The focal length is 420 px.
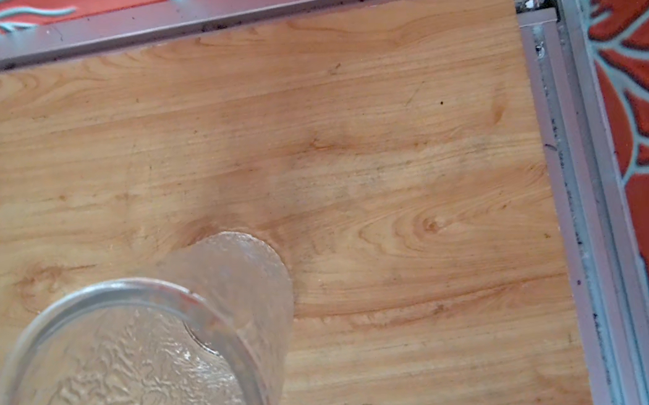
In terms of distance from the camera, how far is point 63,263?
10.75 inches

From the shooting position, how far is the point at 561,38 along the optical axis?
349 millimetres

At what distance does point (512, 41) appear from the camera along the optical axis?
1.037ft

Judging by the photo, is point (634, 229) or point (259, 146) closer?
point (259, 146)

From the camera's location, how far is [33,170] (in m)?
0.275

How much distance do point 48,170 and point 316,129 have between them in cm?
19.9

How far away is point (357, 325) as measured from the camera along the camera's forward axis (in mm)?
291

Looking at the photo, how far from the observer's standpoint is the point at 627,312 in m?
0.345

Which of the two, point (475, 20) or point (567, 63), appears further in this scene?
point (567, 63)

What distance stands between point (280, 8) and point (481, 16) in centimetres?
14.3

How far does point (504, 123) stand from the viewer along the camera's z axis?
311mm

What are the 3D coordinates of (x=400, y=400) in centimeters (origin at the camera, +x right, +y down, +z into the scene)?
(4.7, 12.3, 29.1)

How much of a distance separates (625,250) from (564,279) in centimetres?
7.7

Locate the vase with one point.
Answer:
[122,368]

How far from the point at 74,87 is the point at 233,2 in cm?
13.6

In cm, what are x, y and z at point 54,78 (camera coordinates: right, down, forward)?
(-20.3, -8.7, 28.2)

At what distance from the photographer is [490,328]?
30.0 cm
